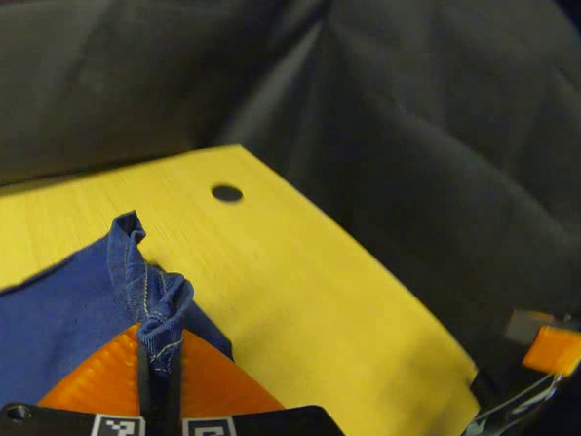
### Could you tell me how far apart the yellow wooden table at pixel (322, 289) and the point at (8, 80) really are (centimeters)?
44.0 centimeters

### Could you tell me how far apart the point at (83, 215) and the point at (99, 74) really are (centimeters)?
19.9 centimeters

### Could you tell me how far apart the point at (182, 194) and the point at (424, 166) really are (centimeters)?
39.4 centimeters

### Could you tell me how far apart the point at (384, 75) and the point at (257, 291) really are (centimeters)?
42.3 centimeters

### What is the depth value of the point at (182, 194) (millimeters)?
417 millimeters

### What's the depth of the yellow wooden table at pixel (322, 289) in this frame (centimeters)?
36.9 centimeters

